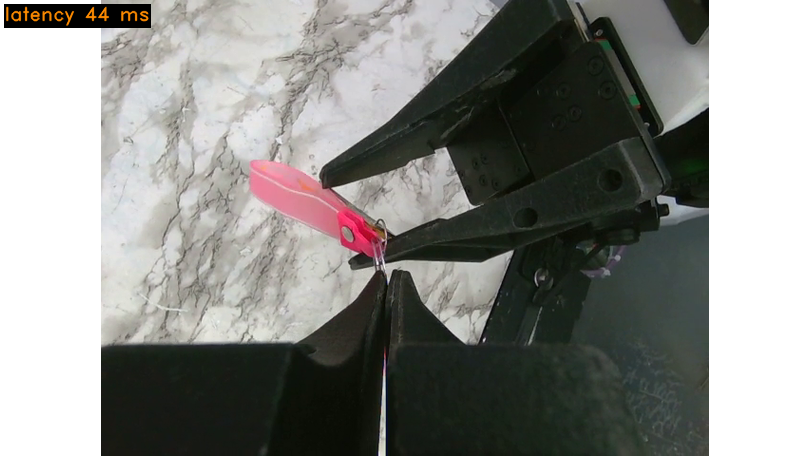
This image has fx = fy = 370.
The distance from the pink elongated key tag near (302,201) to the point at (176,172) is 247 mm.
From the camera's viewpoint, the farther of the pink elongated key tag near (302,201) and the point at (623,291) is the point at (623,291).
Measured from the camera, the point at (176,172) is 350 mm away.
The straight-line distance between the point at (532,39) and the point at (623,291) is 515 mm.
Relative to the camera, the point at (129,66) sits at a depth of 351 mm.
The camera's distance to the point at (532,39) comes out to 135 mm.
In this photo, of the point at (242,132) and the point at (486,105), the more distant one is the point at (242,132).
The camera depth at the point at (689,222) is 632 mm.
